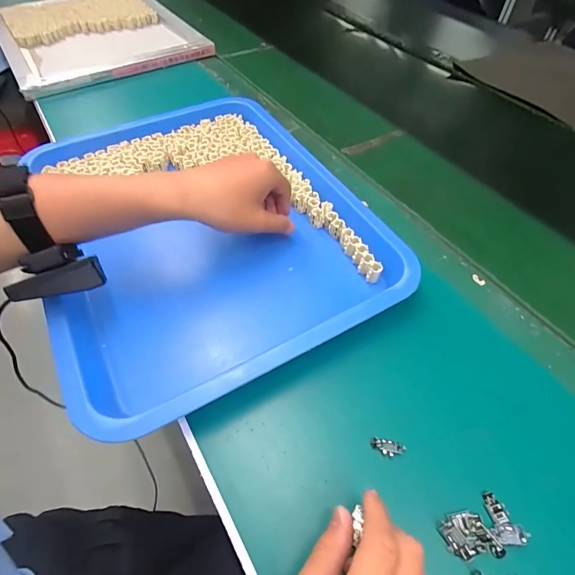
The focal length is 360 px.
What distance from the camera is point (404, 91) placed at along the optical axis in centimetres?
128.3

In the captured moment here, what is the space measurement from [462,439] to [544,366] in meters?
0.106

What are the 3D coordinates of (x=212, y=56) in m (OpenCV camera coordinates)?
(-0.158, -0.490, 0.766)

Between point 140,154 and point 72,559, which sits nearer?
point 72,559

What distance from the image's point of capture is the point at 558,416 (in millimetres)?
326

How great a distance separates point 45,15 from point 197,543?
117.6 centimetres

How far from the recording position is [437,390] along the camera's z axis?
1.180ft

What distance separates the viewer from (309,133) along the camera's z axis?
1.933 feet

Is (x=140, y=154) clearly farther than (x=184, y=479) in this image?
No

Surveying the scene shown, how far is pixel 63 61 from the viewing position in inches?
33.75

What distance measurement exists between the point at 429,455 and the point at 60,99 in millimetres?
813

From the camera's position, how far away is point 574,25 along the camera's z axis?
1.757 meters

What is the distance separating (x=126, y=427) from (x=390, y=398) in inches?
9.48

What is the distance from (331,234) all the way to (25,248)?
0.301 metres

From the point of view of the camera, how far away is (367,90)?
131.8 centimetres

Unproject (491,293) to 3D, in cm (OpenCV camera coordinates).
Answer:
(22.3, 0.6, 39.6)

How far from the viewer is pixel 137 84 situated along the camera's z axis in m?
0.721

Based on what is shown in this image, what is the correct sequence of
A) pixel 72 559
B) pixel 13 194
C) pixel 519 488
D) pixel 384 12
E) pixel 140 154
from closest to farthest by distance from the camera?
1. pixel 13 194
2. pixel 519 488
3. pixel 72 559
4. pixel 140 154
5. pixel 384 12

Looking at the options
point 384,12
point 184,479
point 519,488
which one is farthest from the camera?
point 384,12

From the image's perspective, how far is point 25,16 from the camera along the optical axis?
2.916 feet

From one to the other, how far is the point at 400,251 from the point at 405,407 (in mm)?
157

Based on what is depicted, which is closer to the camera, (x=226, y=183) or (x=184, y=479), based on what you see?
(x=226, y=183)

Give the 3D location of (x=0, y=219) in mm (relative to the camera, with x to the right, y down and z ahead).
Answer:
(-220, -52, 277)
